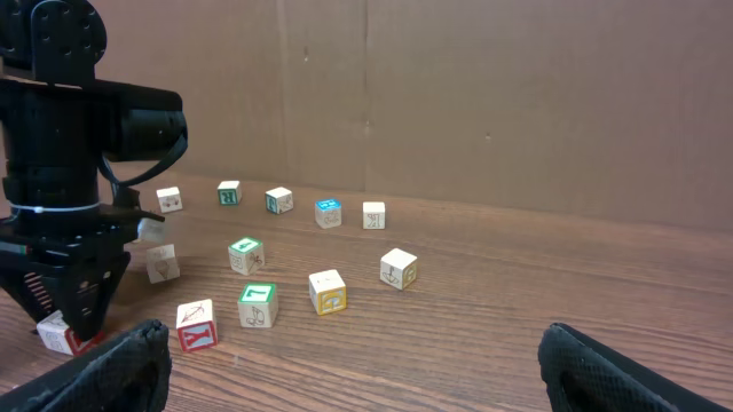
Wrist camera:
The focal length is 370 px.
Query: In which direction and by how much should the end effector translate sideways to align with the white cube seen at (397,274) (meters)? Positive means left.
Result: -0.035
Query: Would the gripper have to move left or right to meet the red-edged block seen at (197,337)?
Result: left
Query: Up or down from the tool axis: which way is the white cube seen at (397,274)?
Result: down
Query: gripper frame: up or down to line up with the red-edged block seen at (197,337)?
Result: down
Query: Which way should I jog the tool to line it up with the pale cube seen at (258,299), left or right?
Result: left
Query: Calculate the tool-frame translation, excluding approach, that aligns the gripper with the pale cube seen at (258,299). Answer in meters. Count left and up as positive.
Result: 0.099, -0.152
